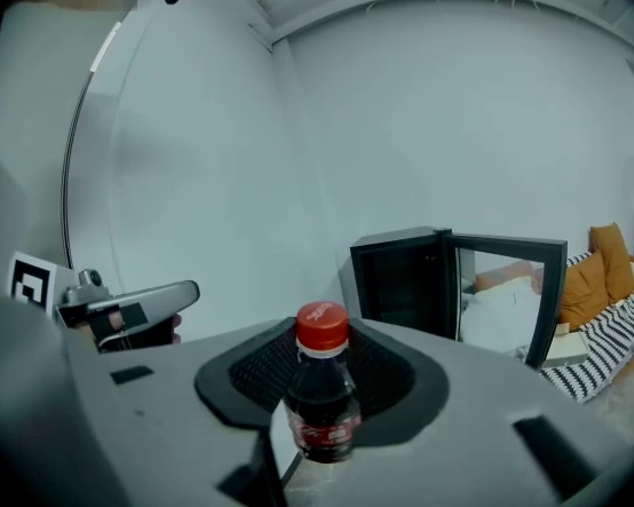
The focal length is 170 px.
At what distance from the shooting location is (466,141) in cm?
61.8

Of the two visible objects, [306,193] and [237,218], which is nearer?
[237,218]

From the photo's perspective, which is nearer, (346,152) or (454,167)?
(454,167)

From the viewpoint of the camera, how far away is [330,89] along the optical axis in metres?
0.86

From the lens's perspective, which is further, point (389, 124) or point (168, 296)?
point (389, 124)

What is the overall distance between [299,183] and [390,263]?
72.5 cm

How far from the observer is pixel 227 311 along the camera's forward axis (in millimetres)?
515

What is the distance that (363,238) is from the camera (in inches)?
34.72

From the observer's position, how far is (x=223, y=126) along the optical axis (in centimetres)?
55.4

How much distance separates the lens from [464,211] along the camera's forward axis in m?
0.71

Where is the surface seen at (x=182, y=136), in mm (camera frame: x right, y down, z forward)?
(-439, -363, 401)

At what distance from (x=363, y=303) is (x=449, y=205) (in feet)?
2.19

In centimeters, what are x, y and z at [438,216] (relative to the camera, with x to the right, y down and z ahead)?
(63.5, -18.0, 77.2)

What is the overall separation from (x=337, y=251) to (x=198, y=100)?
100.8 centimetres

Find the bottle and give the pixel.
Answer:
(323, 404)

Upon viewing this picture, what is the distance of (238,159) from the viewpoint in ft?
2.06

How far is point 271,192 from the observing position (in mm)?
804

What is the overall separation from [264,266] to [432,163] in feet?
3.19
